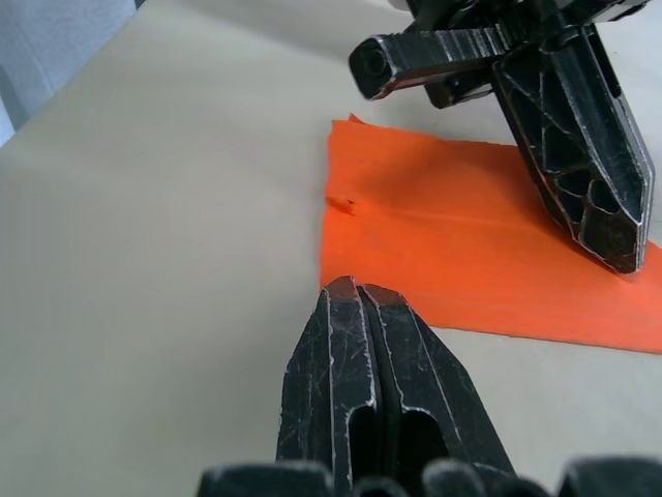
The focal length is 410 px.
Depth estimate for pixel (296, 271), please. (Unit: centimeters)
That's 10.6 cm.
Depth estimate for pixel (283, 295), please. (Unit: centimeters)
That's 10.1 cm.
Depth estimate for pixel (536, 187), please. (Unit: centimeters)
That's 12.8 cm.
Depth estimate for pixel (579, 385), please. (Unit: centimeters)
That's 9.8 cm.
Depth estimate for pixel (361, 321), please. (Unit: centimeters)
That's 7.2 cm.
